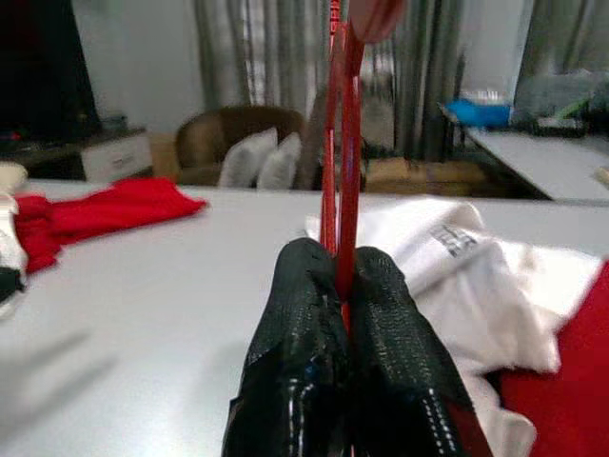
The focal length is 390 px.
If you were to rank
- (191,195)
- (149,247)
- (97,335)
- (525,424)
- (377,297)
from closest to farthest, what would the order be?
1. (377,297)
2. (525,424)
3. (97,335)
4. (149,247)
5. (191,195)

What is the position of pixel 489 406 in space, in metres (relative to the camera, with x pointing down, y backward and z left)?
(0.107, -0.230, -0.110)

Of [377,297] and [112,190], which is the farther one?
[112,190]

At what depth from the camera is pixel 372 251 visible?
0.087m

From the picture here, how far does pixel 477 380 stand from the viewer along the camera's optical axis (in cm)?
24.2

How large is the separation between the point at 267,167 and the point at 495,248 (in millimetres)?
1216

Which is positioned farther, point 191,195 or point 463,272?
point 191,195

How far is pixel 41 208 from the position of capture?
20.98 inches

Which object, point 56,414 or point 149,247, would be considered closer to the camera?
point 56,414

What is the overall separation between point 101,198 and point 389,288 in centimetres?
66.1

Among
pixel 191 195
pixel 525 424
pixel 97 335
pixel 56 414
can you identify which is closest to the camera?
pixel 525 424

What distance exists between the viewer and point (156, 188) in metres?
0.681

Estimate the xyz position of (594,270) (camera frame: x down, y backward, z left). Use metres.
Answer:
(0.030, -0.269, -0.203)

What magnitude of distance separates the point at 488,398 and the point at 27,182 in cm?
97.0

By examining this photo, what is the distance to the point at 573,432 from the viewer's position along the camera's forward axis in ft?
0.652

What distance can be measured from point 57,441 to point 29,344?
13.1 centimetres

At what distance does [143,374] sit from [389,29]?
331mm

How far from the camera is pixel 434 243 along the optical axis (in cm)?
22.8

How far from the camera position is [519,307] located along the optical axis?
22.0 centimetres

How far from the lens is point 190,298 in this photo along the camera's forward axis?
416 mm

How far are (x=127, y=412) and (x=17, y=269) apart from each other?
26.1cm

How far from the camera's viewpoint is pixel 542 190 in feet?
2.341

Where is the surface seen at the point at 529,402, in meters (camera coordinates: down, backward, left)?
(0.102, -0.224, -0.130)
